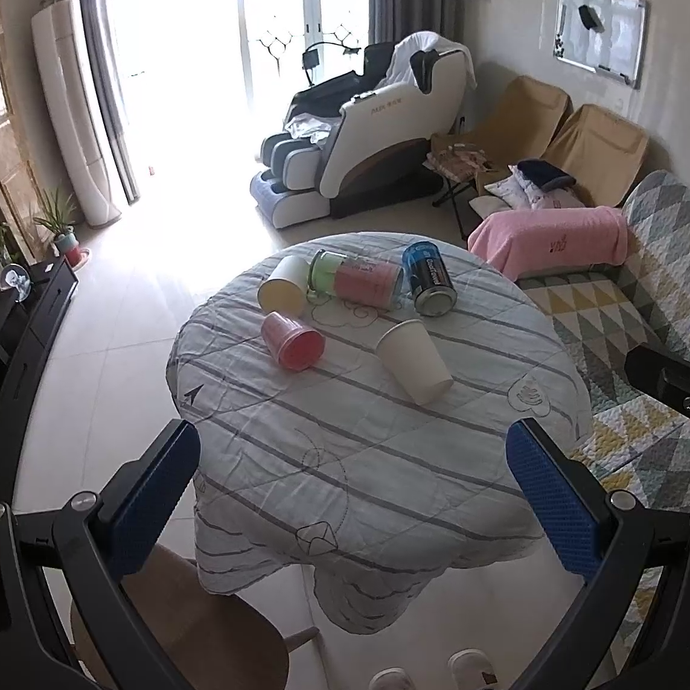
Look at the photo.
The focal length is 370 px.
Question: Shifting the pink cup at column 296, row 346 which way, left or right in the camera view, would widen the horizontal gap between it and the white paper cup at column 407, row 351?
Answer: left

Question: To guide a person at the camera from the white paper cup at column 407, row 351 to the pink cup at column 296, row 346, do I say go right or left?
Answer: left

